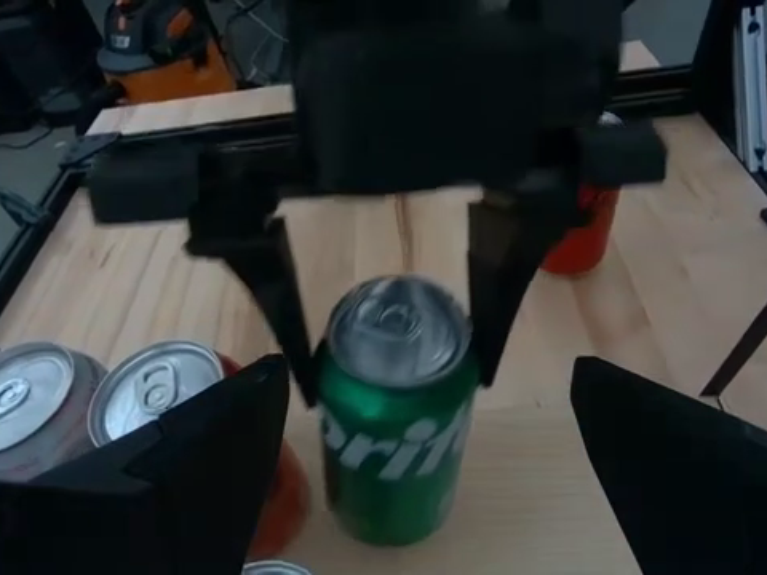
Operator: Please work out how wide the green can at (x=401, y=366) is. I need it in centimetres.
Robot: 5.6 cm
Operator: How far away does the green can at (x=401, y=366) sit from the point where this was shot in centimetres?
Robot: 18.0 cm
